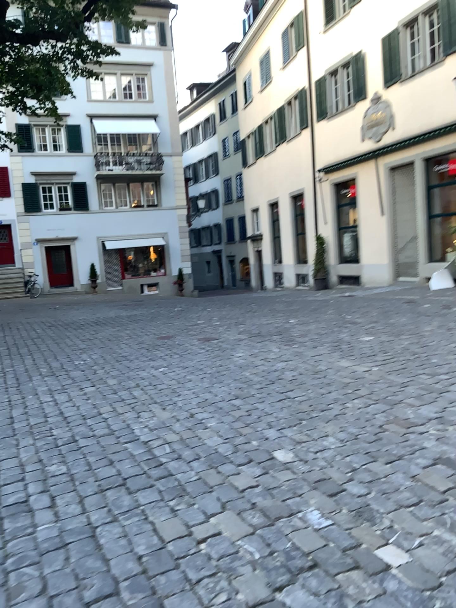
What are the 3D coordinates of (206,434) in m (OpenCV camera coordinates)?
(-0.14, 0.94, 3.46)

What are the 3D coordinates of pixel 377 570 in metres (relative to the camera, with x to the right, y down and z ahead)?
(0.58, 1.06, 1.96)

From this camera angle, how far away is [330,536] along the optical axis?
7.19ft

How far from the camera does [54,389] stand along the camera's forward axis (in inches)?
186

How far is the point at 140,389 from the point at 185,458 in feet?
5.38

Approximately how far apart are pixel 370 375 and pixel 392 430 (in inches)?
53.4

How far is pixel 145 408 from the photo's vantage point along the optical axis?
408 centimetres

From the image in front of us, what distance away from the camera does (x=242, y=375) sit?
4969 millimetres

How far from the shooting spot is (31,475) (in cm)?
300

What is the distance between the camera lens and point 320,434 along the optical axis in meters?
3.34

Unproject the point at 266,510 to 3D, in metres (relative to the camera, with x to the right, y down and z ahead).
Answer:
(0.19, 1.03, 2.44)

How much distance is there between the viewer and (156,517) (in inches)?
96.0

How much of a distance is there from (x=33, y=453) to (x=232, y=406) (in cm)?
151

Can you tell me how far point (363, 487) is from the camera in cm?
261

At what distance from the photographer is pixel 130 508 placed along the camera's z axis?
2.54 meters

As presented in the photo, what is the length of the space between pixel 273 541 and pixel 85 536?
860mm

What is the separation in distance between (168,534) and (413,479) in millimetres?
1294
